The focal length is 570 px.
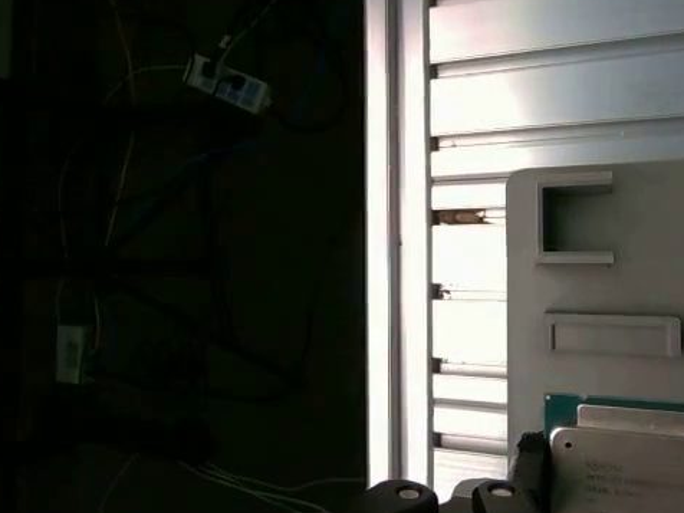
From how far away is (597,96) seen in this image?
0.264 metres

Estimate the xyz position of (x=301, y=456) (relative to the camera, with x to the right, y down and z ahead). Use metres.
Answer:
(-0.087, 0.424, 1.217)

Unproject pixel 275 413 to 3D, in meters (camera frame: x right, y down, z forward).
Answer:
(-0.144, 0.338, 1.238)

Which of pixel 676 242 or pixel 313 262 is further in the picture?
pixel 313 262

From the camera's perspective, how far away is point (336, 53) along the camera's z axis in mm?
1181

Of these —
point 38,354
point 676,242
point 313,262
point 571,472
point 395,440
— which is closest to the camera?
point 571,472

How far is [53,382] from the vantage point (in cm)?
153.4

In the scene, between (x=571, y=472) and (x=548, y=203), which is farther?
(x=548, y=203)

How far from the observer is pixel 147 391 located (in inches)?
54.92

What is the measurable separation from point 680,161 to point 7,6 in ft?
5.361

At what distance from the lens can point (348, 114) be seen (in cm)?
117.4

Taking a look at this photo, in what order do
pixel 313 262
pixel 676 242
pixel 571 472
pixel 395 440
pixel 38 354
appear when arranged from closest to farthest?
pixel 571 472 < pixel 676 242 < pixel 395 440 < pixel 313 262 < pixel 38 354

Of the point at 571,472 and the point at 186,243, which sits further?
the point at 186,243

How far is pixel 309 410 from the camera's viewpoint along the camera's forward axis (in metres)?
1.209

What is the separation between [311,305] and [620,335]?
969mm

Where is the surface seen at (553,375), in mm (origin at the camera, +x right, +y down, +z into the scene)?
(100, 56, 269)

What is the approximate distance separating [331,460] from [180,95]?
90.0 centimetres

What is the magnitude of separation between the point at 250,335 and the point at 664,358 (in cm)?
107.7

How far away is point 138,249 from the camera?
1.405 meters

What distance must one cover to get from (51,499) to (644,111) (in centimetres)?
173.4

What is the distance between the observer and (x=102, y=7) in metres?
1.461

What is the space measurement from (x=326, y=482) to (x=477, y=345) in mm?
1008

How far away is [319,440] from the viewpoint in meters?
1.201
